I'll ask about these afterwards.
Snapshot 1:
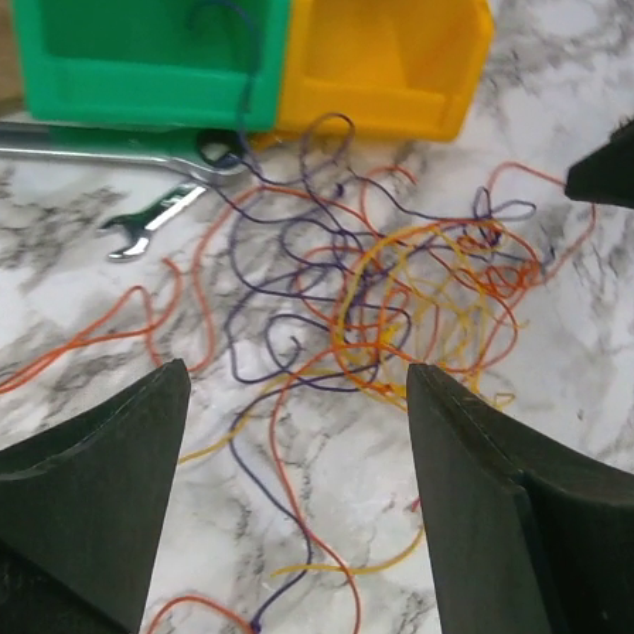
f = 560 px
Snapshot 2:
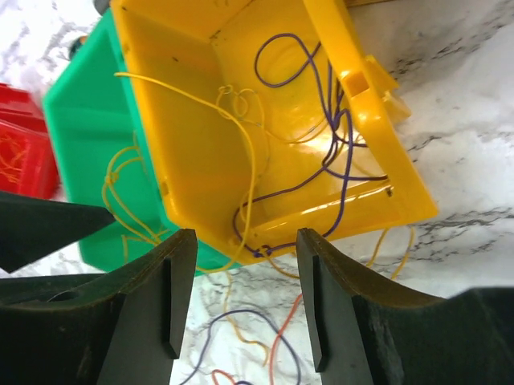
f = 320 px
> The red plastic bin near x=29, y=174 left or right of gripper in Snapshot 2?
Left.
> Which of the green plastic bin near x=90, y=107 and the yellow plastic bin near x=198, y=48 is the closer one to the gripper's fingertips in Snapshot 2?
The yellow plastic bin.
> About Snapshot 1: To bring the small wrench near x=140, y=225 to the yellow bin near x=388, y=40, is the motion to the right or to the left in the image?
Right.
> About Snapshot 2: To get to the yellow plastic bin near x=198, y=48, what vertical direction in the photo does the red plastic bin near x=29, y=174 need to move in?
Up.
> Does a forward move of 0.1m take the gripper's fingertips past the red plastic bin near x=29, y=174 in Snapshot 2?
No.
